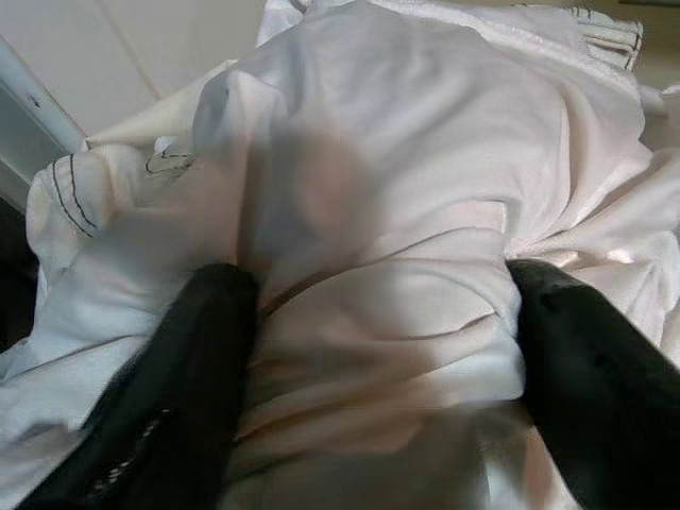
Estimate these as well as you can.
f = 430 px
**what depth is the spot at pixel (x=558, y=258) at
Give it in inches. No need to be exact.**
Approx. 4 inches

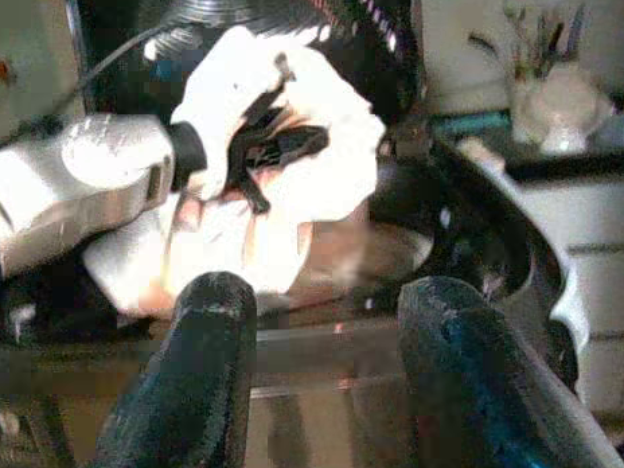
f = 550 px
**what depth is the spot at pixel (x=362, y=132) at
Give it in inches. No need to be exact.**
Approx. 17 inches

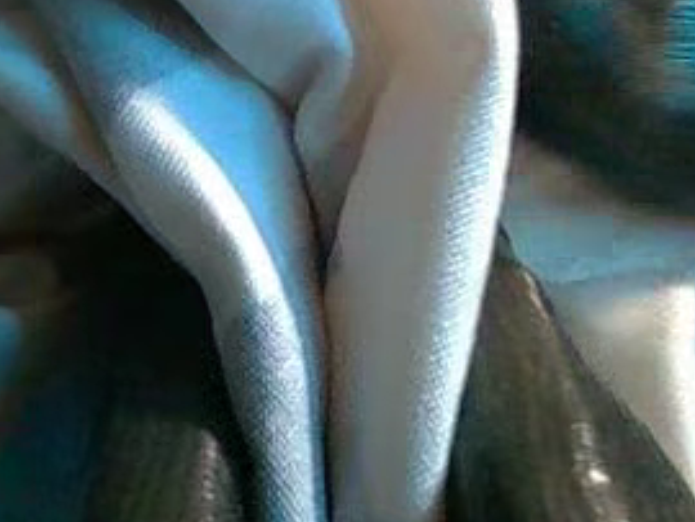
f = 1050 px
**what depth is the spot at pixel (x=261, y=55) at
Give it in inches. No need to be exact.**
Approx. 3 inches

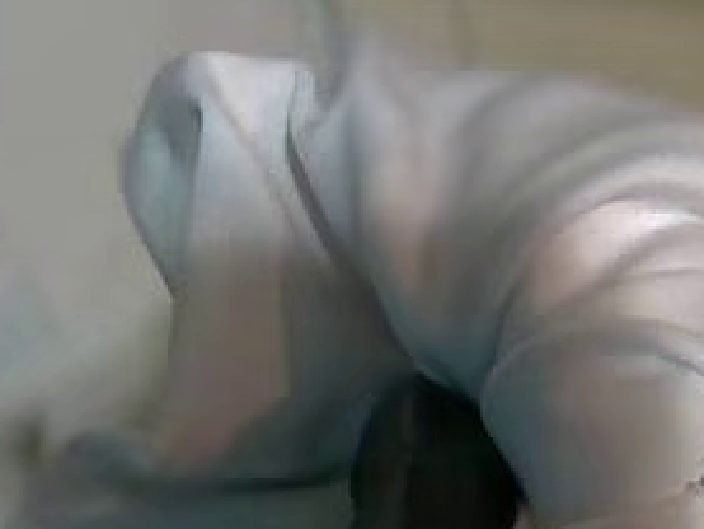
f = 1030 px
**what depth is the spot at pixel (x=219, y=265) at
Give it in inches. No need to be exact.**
Approx. 4 inches

